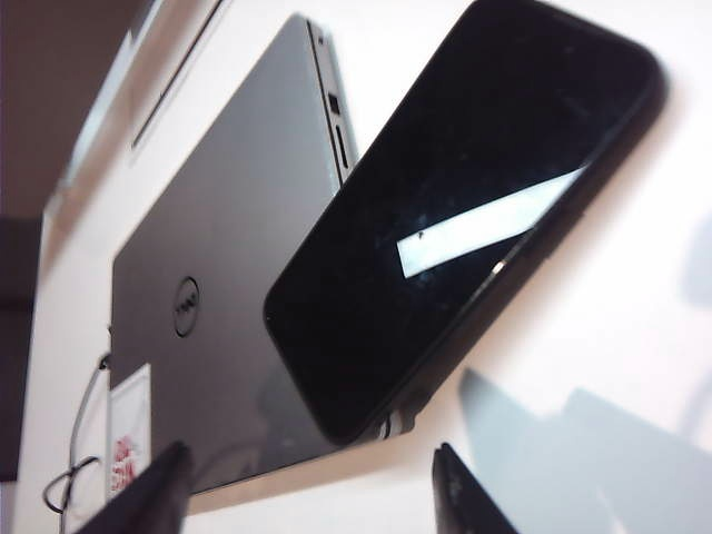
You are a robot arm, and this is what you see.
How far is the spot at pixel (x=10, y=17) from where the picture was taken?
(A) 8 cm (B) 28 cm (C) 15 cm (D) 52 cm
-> D
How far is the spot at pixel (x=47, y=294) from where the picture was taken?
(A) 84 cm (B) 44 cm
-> A
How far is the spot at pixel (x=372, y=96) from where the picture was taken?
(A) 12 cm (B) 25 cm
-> B
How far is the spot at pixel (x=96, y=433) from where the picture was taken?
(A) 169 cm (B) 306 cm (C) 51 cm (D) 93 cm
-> C
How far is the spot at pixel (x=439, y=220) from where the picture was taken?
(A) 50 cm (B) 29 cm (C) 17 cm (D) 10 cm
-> C
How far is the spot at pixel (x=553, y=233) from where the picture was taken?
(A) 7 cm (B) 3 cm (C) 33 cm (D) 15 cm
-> D
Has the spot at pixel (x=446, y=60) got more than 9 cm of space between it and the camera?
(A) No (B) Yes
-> B
